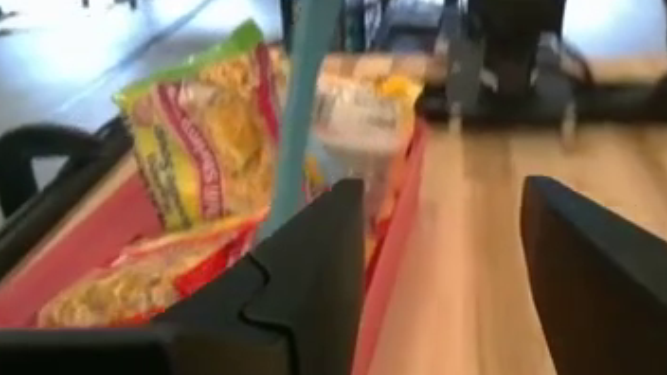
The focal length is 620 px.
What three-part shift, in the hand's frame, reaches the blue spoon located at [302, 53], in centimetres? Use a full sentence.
For the tool tip to get to the blue spoon located at [302, 53], move it 3.6 cm to the left, 1.0 cm up and 6.3 cm forward.
